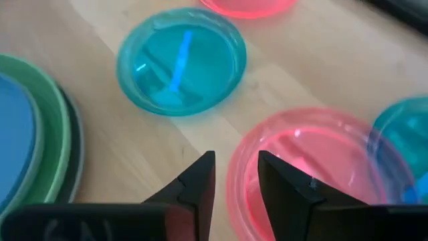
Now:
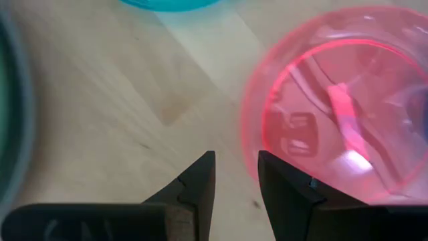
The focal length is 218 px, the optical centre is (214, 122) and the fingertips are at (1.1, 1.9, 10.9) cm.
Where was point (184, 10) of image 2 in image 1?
[187, 114]
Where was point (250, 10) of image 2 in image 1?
[232, 114]
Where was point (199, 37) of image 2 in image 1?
[197, 132]
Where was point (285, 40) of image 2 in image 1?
[254, 129]
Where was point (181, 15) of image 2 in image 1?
[186, 119]
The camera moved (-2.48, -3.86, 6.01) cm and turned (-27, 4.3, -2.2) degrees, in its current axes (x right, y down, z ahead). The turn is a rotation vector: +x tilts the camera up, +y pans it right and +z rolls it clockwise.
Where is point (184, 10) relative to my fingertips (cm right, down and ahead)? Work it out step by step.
Match in image 1: (187, 114)
Lens distortion: small
With the camera's turn undone = (187, 114) rotated by (27, -4.3, 2.2) degrees = (167, -2)
Shift in x = 167 - 184 = -17 px
Pixels from centre = 167 - 214 = -47 px
Depth = (focal length * move right - pixels from centre * move ahead) / shift = (218 * (-2.48) - (-47) * 6.01) / (-17) = (-540.64 - (-282.47)) / (-17) = -258.17 / (-17) = 15.2 cm
Right of the camera = (x - centre x) * depth / focal length = (184 - 214) * 15.2 / 218 = -2.1 cm
Down from the camera = (y - centre y) * depth / focal length = (10 - 122) * 15.2 / 218 = -7.8 cm
From the fingertips = (right, down, depth) - fingertips = (-2.1, -7.8, 15.2) - (1.1, 1.9, 10.9) = (-3.2, -9.7, 4.3) cm
Would closing now pinch that exact spot? no
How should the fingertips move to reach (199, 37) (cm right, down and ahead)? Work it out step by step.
Match in image 1: (197, 132)
Lens distortion: small
With the camera's turn undone = (197, 132) rotated by (27, -4.3, 2.2) degrees = (179, 22)
Shift in x = 179 - 199 = -20 px
Pixels from centre = 179 - 214 = -35 px
Depth = (focal length * move right - pixels from centre * move ahead) / shift = (218 * (-2.48) - (-35) * 6.01) / (-20) = (-540.64 - (-210.35)) / (-20) = -330.29 / (-20) = 16.5 cm
Right of the camera = (x - centre x) * depth / focal length = (199 - 214) * 16.5 / 218 = -1.1 cm
Down from the camera = (y - centre y) * depth / focal length = (37 - 122) * 16.5 / 218 = -6.4 cm
From the fingertips = (right, down, depth) - fingertips = (-1.1, -6.4, 16.5) - (1.1, 1.9, 10.9) = (-2.2, -8.3, 5.6) cm
Would closing now pinch that exact spot? no
